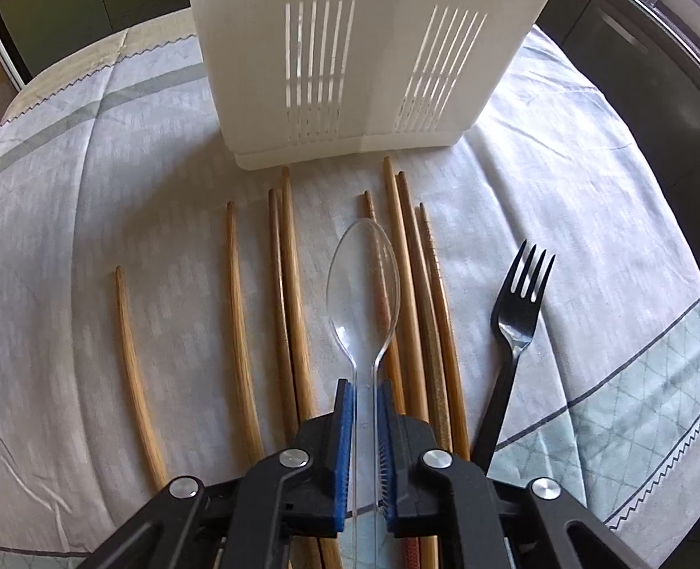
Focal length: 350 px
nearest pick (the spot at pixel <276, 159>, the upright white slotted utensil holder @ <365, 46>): The upright white slotted utensil holder @ <365, 46>
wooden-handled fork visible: No
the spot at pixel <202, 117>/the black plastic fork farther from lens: The spot at pixel <202, 117>
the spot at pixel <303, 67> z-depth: 0.12 m
